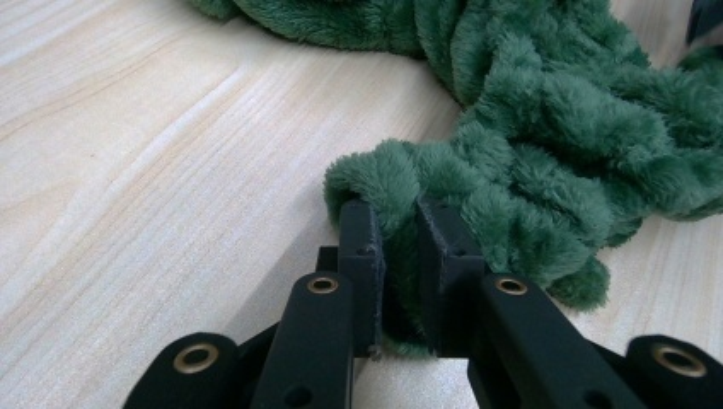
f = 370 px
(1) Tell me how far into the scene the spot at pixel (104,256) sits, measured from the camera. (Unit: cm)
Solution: 10.8 centimetres
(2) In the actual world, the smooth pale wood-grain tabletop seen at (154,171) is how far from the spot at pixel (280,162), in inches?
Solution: 1.6 inches
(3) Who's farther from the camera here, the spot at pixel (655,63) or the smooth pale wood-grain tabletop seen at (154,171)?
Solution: the spot at pixel (655,63)
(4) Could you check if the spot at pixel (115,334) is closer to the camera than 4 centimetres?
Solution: no
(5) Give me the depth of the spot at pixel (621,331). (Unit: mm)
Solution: 125 millimetres
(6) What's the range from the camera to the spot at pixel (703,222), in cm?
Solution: 15.3 centimetres
